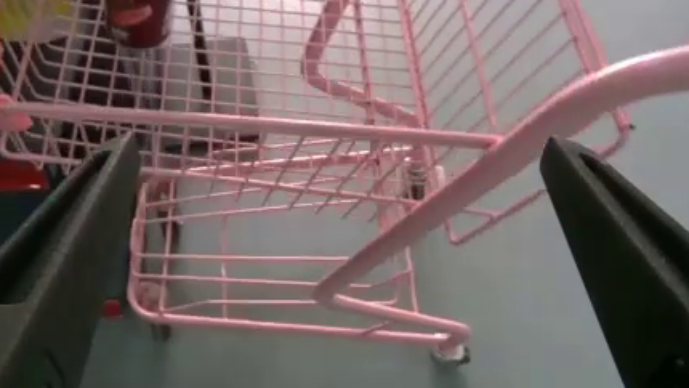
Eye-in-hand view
The surface at (125,350) and the surface at (564,271): which is further from the camera?
a) the surface at (125,350)
b) the surface at (564,271)

b) the surface at (564,271)

distance from camera to the surface at (189,311)?
a) 531.9 centimetres
b) 96.7 centimetres
c) 301.3 centimetres
d) 170.7 centimetres

b) 96.7 centimetres

If you stretched a string from the surface at (542,379) straight to the surface at (481,363), how long would it be?
a) 6.0 centimetres
b) 23.9 centimetres
c) 12.0 centimetres

c) 12.0 centimetres

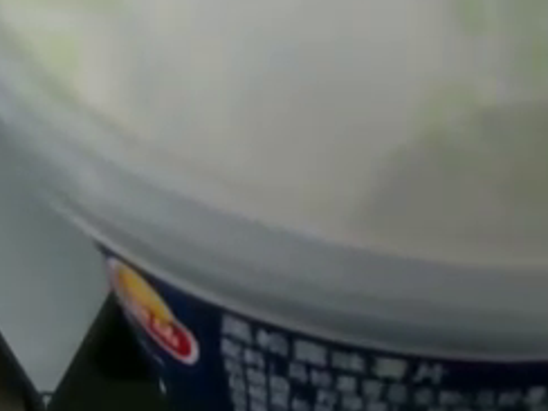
The surface at (86,304) and the surface at (10,398): which is further from the camera?
a) the surface at (10,398)
b) the surface at (86,304)

b) the surface at (86,304)

distance from camera to the surface at (12,290)?
a) 70.1 centimetres
b) 250.4 centimetres
c) 132.5 centimetres

c) 132.5 centimetres

If you stretched a string from the surface at (55,324) straight to the surface at (86,304), how long would it be?
a) 1.9 centimetres
b) 6.1 centimetres
c) 3.4 centimetres

b) 6.1 centimetres

